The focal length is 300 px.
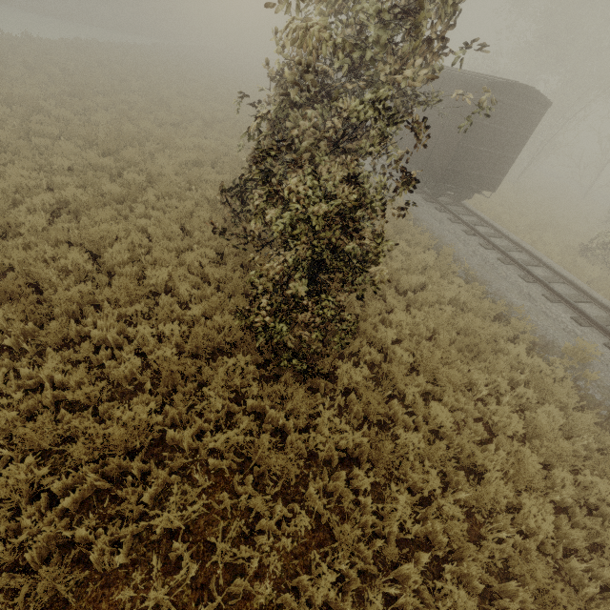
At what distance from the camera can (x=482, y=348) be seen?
23.6 feet

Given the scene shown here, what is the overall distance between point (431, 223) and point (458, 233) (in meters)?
1.19

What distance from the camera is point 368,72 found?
17.1 feet

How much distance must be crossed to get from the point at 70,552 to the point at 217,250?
6683mm

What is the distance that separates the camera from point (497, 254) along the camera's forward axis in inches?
458

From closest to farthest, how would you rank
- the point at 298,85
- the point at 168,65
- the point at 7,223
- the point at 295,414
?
the point at 298,85
the point at 295,414
the point at 7,223
the point at 168,65

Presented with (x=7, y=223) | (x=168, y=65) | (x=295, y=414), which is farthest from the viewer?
(x=168, y=65)

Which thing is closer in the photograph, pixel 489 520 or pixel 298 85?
pixel 298 85

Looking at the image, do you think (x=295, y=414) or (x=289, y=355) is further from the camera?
(x=295, y=414)

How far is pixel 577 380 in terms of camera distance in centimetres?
752

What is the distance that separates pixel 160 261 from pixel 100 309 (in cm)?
157

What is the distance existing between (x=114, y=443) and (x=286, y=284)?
304 cm

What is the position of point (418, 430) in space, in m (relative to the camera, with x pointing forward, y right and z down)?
(5.78, 2.16, 2.38)

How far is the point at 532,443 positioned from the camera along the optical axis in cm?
600

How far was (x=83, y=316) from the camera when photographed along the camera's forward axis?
597 cm

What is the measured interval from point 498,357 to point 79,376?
8.81m

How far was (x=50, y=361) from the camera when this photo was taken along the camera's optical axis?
4691 millimetres

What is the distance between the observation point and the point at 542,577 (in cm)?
429

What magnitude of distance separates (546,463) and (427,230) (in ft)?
30.0

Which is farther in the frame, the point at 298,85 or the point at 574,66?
the point at 574,66

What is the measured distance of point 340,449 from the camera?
5.16 m
